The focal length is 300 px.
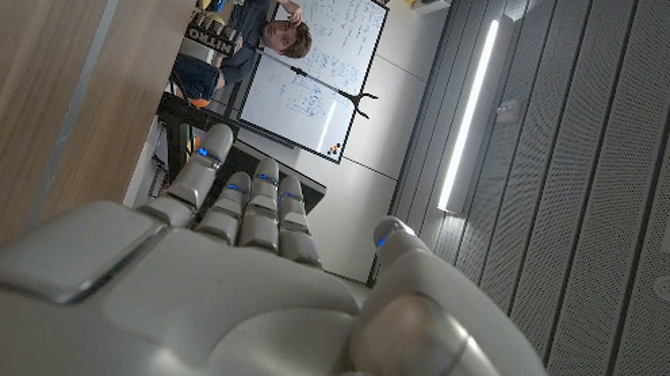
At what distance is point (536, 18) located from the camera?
186.8cm

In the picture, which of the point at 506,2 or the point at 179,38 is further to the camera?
the point at 506,2

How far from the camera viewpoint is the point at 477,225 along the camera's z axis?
1829 mm

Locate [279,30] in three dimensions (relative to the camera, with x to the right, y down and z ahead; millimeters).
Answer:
(-322, -838, 1681)

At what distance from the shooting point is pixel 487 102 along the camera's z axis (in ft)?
6.491

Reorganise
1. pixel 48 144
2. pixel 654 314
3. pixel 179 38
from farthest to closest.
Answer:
pixel 654 314 → pixel 179 38 → pixel 48 144

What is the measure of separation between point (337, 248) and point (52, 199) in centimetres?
236.0

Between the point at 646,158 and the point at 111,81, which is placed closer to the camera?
the point at 111,81

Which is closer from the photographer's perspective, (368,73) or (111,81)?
(111,81)

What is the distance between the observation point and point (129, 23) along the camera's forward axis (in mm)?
315

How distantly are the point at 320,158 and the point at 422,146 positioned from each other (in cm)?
87.1

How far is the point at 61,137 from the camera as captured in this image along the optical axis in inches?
10.41

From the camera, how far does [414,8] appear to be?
2.658 meters

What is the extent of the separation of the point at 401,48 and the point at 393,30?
0.155 m

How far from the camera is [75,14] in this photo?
0.227 m

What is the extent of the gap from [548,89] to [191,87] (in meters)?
1.777

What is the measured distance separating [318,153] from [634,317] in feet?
5.640

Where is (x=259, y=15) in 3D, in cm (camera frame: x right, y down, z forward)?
(-42.3, -88.5, 161.5)

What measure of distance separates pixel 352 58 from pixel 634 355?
2.042 meters

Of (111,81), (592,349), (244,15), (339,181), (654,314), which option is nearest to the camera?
(111,81)

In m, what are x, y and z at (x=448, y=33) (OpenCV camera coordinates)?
(1.007, -1.283, 2.709)

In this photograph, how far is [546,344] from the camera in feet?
4.354

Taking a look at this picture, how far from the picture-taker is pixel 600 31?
58.79 inches
